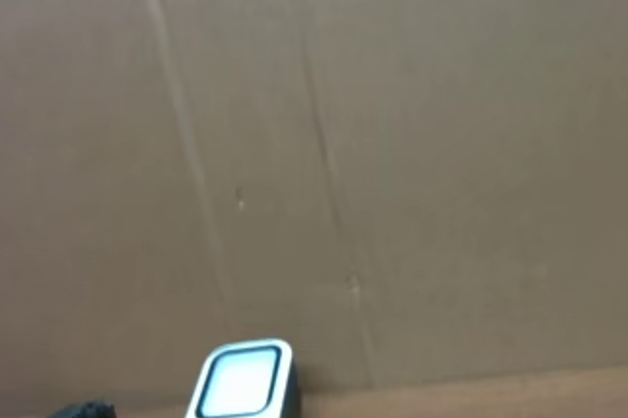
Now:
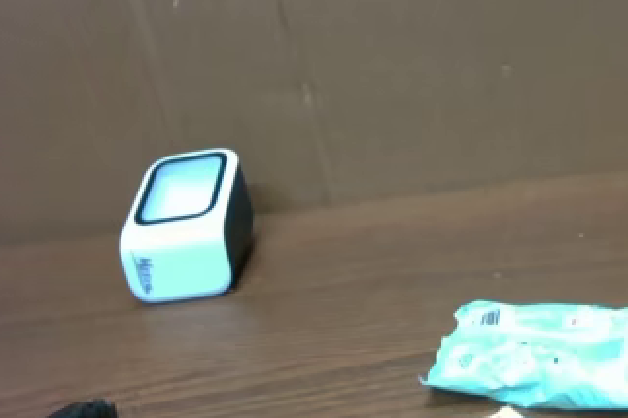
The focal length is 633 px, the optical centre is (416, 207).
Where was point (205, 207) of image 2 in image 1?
[261, 404]
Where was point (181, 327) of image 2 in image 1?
out of view
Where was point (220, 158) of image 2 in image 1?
[275, 351]
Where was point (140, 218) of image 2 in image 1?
[200, 413]
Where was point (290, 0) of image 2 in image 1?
[344, 205]
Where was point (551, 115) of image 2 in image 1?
[584, 310]
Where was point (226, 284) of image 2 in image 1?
out of view
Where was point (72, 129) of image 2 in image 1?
[138, 310]
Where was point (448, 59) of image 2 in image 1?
[487, 258]
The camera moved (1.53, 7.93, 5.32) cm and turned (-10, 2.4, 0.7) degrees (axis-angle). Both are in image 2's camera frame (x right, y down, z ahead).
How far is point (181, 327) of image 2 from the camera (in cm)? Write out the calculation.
Same point in image 1: out of view, so can't triangulate
Depth ~ 49.2 cm
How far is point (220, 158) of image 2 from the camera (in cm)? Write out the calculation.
Same point in image 1: (275, 351)
Lens distortion: small
Corrected for the turn = (275, 351) rotated by (10, -2.4, -0.7) degrees = (252, 241)
Shift in y = 241 - 158 = 83 px
Pixels from centre = 241 - 207 = 34 px
Depth = (focal length * move down - pixels from centre * move ahead) / shift = (633 * 7.93 - 34 * 5.32) / 83 = (5019.69 - 180.88) / 83 = 4838.81 / 83 = 58.3 cm
